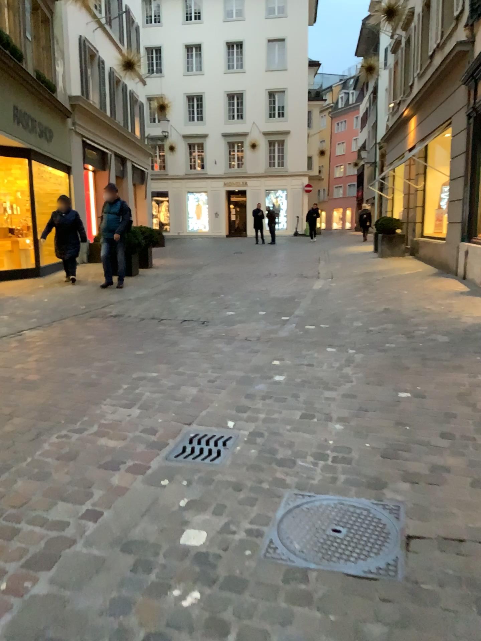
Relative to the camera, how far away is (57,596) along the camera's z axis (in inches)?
68.9

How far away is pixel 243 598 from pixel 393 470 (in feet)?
3.55

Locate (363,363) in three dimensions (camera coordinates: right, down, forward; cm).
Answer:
(98, 39, 423)

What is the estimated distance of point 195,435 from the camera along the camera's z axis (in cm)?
296

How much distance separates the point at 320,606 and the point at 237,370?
2.46 meters

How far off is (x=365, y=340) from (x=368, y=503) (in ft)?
9.08

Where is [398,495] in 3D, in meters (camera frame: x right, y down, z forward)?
(0.68, 0.78, 2.28)

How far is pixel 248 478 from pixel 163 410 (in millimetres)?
974

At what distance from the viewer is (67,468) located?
2.58 m

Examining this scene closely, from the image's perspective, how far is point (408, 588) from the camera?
172 cm

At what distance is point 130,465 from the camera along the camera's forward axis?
2.62m

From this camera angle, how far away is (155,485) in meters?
2.44

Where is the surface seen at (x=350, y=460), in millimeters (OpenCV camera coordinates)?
(548, 725, 2621)

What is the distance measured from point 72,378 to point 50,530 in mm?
1927

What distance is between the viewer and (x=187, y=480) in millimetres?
2484

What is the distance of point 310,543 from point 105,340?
3386 mm

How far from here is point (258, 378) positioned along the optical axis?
3.89 meters

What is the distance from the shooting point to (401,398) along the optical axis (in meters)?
3.45
